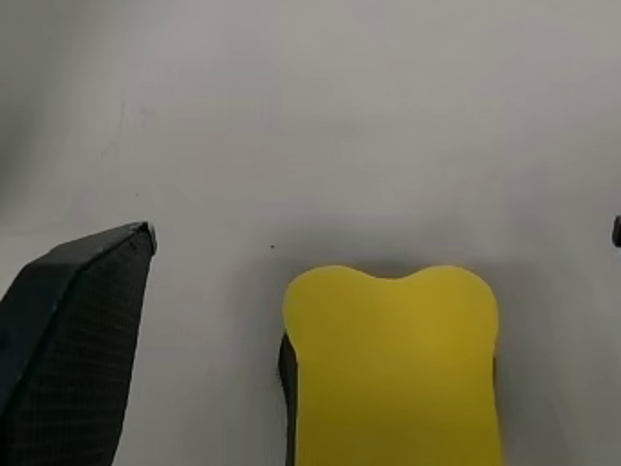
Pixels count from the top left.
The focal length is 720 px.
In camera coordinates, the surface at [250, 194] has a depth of 13.5 centimetres.
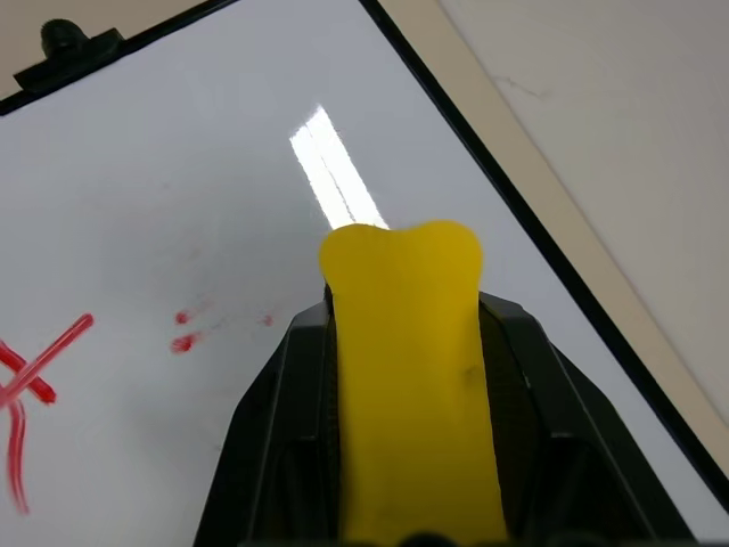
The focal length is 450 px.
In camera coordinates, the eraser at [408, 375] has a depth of 8.0 centimetres.
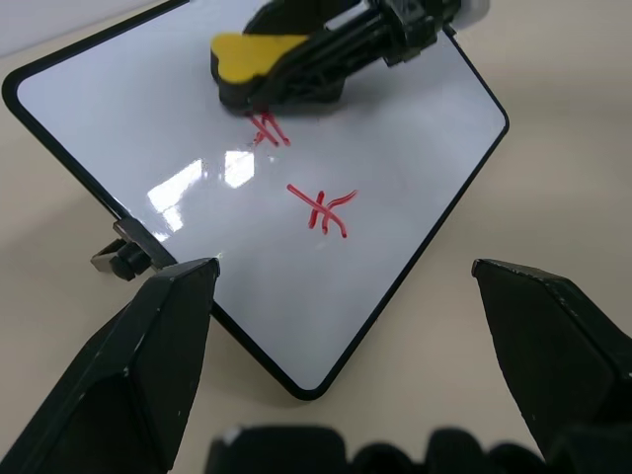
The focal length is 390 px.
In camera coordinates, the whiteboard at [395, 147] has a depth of 25.3 centimetres.
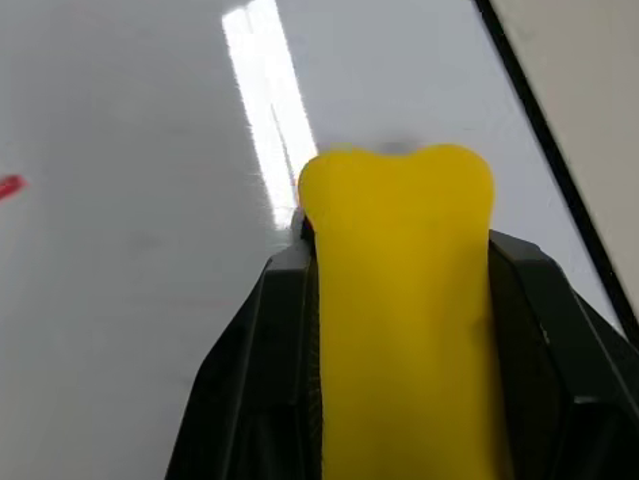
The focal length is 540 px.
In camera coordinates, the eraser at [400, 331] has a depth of 8.3 centimetres.
